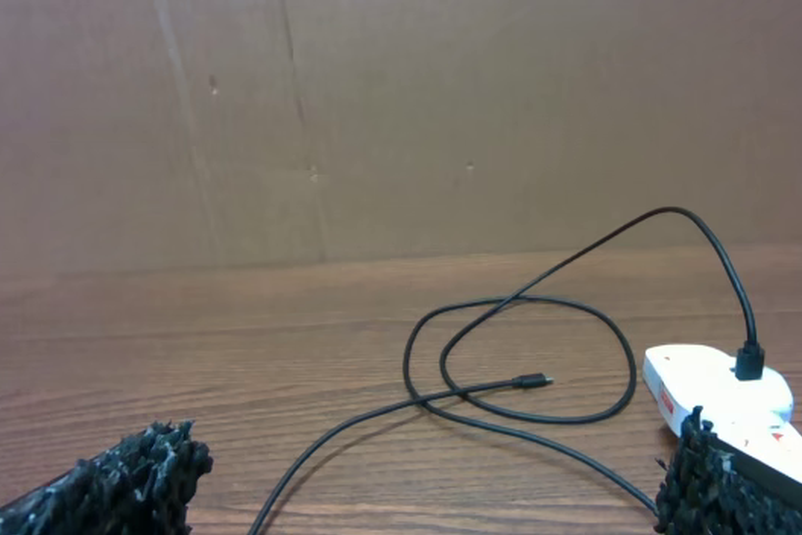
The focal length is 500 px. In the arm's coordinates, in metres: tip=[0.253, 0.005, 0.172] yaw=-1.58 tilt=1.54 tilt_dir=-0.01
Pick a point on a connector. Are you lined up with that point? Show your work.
Connector: pixel (751, 354)
Spot straight below the gripper: below the picture
Gap right in the picture ≈ 0.176 m
Gap up in the picture ≈ 0.168 m
Picture right, in the arm's axes = (cos(yaw), sin(yaw)) = (cos(-1.58), sin(-1.58)) = (-0.009, -1.000)
Picture up, in the arm's axes = (-sin(yaw), cos(yaw)) = (1.000, -0.009)
Move = gap right × picture right + gap up × picture up = 0.176 × (-0.009, -1.000) + 0.168 × (1.000, -0.009) = (0.166, -0.178) m
New position = tip + move = (0.253, 0.005) + (0.166, -0.178) = (0.419, -0.173) m
Length of the move = √(0.166² + (-0.178)²) = 0.243 m
Lined up (within 0.02 m)? 0.243 ≥ 0.02, so no
